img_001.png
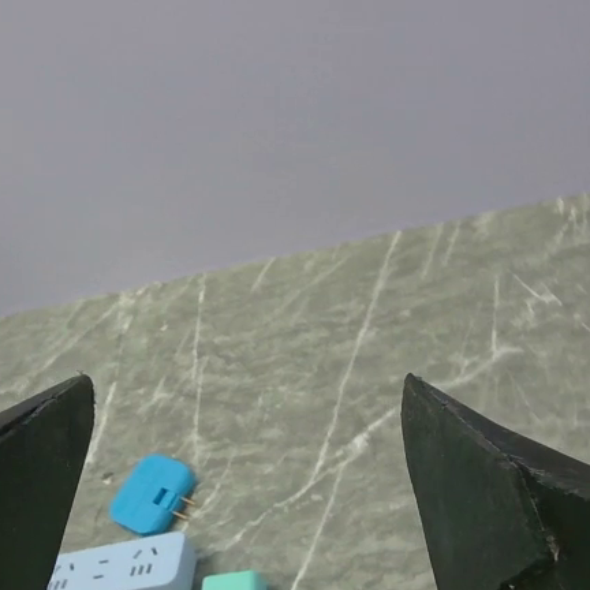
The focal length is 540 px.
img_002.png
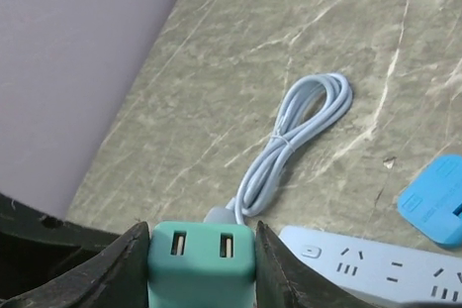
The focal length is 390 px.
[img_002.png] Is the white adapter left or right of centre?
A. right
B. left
A
